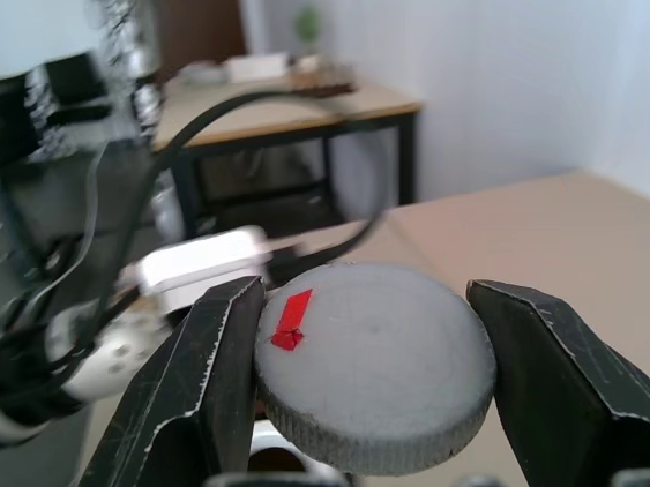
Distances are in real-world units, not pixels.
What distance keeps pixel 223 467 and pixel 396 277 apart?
55mm

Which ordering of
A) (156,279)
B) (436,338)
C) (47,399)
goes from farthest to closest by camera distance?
(47,399) > (156,279) > (436,338)

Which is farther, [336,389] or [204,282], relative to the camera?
[204,282]

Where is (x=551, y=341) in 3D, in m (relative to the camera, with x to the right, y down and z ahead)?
(0.035, 0.015, 0.069)

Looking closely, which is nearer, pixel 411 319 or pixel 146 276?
pixel 411 319

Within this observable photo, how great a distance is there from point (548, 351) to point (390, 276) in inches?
1.59

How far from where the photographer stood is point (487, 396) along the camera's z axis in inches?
3.09

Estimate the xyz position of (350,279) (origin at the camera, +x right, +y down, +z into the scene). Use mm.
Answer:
(6, 8, 102)

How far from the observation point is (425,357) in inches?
3.26

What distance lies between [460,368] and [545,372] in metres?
0.01

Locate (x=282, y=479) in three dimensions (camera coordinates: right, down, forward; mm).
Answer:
(-5, 29, 55)

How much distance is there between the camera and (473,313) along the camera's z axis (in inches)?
3.73

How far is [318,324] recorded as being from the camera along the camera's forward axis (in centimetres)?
8.9

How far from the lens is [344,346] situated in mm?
85

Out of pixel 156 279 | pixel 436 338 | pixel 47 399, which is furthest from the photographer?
pixel 47 399

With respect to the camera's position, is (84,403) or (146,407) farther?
(84,403)

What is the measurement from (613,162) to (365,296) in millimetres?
832

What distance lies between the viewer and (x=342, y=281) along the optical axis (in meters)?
0.10

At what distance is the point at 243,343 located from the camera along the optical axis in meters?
0.08

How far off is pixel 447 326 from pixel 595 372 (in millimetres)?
31

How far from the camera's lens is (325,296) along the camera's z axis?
0.10 metres

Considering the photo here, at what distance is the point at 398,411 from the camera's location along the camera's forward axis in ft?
0.24

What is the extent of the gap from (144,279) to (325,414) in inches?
4.56
